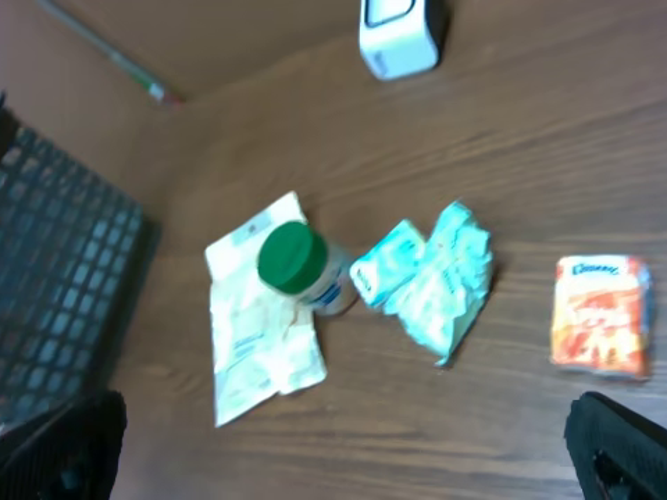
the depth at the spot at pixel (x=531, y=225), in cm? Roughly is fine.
The depth is 36 cm.
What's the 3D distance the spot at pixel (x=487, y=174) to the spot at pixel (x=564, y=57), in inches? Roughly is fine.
About 5 in, straight-line.
